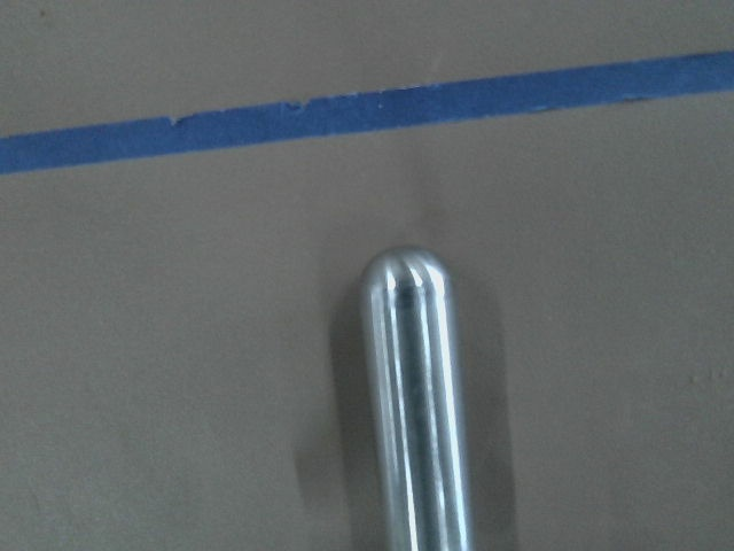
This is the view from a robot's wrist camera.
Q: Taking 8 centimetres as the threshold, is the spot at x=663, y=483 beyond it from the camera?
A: Yes
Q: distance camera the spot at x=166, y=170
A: 14.3 centimetres
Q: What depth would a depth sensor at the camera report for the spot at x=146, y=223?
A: 14.6 centimetres
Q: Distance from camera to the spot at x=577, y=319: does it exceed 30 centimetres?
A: No
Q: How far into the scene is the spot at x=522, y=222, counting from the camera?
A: 14.4 centimetres
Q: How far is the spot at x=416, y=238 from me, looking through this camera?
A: 14.5 centimetres
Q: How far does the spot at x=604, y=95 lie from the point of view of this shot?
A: 13.8 centimetres
